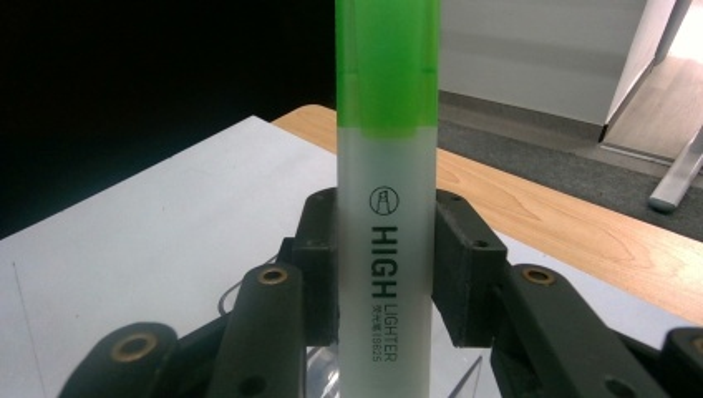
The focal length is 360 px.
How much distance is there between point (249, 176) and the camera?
15.22 inches

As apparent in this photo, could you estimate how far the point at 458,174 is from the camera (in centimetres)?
37.7

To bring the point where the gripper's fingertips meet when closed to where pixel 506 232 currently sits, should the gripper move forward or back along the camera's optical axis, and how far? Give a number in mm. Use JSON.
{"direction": "forward", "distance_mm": 196}

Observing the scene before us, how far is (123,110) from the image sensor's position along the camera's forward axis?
2.375 feet

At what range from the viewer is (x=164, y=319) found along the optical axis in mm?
261

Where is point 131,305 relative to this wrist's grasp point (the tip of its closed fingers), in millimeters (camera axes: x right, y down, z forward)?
(-177, 76, 162)

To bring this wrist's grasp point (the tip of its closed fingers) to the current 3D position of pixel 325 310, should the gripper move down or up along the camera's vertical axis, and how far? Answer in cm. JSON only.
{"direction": "down", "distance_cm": 1.7}

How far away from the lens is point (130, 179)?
1.342 feet

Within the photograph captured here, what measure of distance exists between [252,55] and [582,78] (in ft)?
3.809

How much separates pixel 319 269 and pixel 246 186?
319 mm

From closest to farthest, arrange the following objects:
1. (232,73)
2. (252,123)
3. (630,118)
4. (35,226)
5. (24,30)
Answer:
1. (35,226)
2. (252,123)
3. (24,30)
4. (232,73)
5. (630,118)

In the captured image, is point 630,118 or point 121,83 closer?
point 121,83

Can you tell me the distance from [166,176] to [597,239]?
0.428m

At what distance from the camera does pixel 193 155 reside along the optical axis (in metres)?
0.434

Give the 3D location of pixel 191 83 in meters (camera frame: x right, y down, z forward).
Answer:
(-0.362, -0.261, 0.815)

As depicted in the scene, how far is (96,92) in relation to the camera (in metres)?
0.678

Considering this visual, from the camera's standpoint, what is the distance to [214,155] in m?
0.428

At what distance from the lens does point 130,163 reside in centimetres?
77.1

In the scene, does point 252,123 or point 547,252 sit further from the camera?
point 252,123

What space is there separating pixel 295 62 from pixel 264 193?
78.0 cm

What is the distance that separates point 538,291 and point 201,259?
0.944 ft

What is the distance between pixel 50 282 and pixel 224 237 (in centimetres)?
14.8

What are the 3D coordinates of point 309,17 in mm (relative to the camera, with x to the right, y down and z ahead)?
(-118, -512, 1016)

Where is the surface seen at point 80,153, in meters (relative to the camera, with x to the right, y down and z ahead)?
(-0.523, -0.087, 0.692)

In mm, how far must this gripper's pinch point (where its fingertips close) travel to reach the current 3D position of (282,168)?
292

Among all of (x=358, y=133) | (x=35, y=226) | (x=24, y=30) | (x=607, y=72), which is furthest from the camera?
(x=607, y=72)

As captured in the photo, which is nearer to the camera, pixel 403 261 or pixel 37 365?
pixel 403 261
